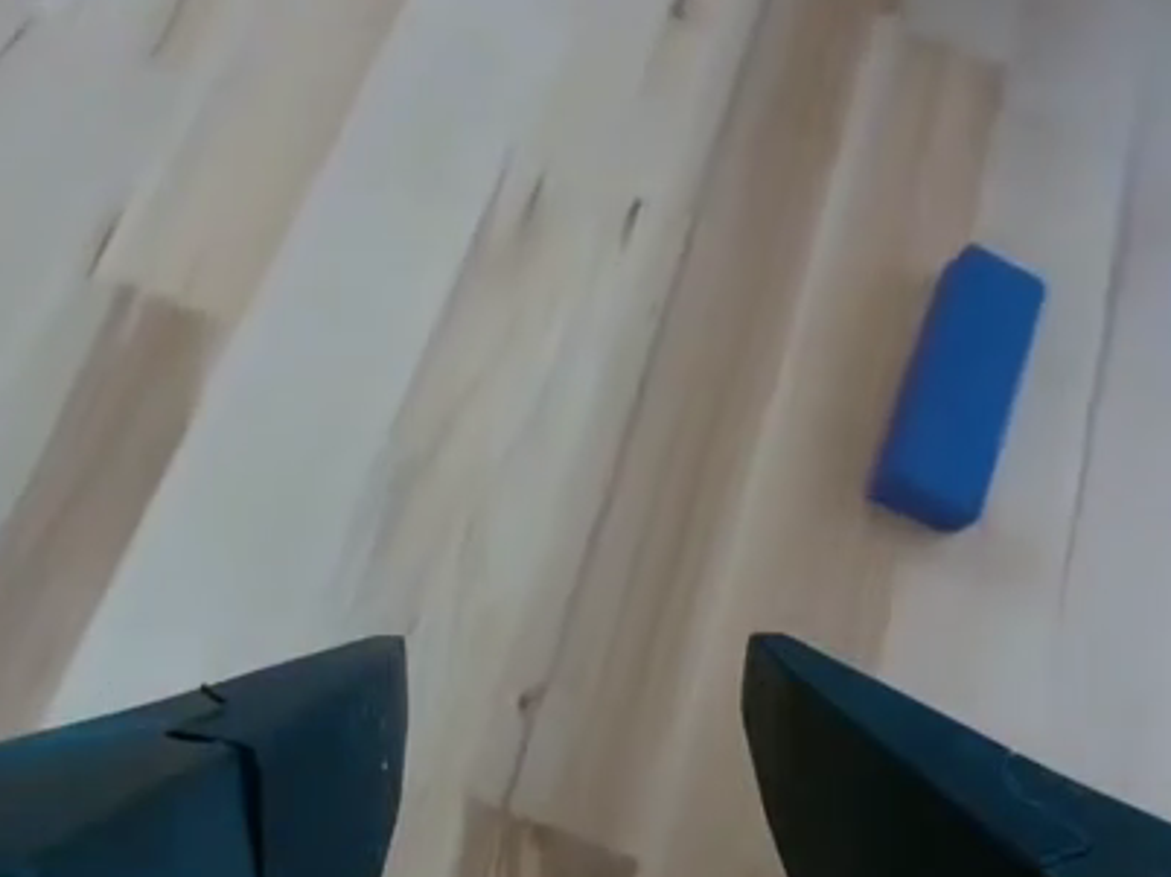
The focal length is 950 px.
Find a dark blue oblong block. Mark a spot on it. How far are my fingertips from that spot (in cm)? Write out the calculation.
Where the fingertips would meet: at (578, 681), depth ≈ 11.0 cm
Dark blue oblong block: at (936, 464), depth ≈ 23.3 cm
Ahead = object depth − fingertip depth = 23.3 − 11.0 = 12.3 cm
Right of the fingertips ≈ 10.0 cm
Down from the fingertips ≈ -3.2 cm
Total distance = √(ahead² + right² + down²) = √(12.3² + 10.0² + (-3.2)²) = 16.2 cm
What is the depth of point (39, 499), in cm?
21.2
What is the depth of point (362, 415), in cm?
22.9
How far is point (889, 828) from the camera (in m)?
0.074
